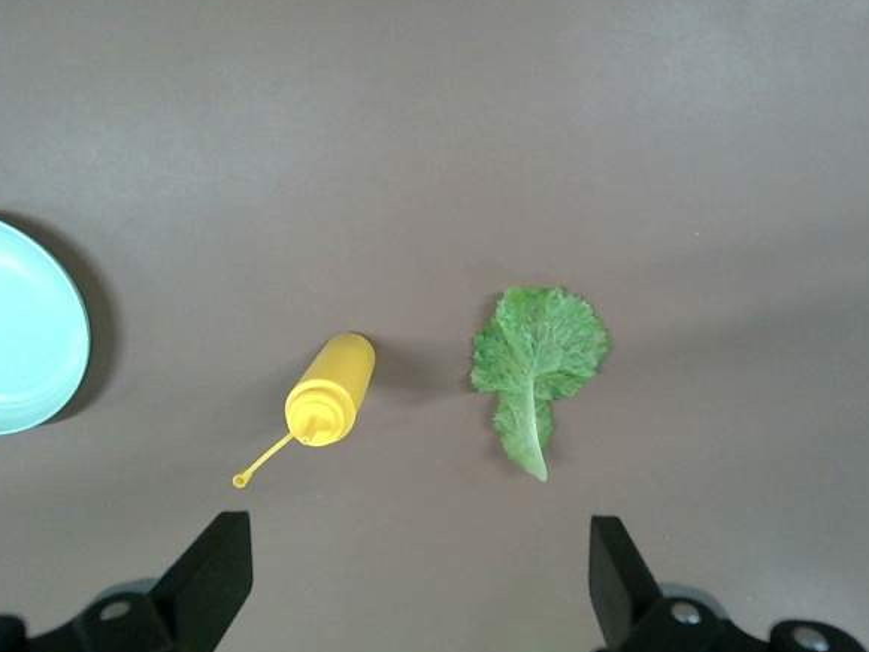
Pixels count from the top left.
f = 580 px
If the gripper's shell got scuffed by the yellow squeeze bottle at pixel (326, 399), which side, right or left in the camera's view, would the scuff least likely be on?
A) left B) right
=> B)
Suppose wrapping paper unrolled sideways across the frame reached the yellow squeeze bottle at pixel (326, 399) first and the green lettuce leaf at pixel (541, 346) second. Which edge, right or left, did it start at?
A) right B) left
=> B)
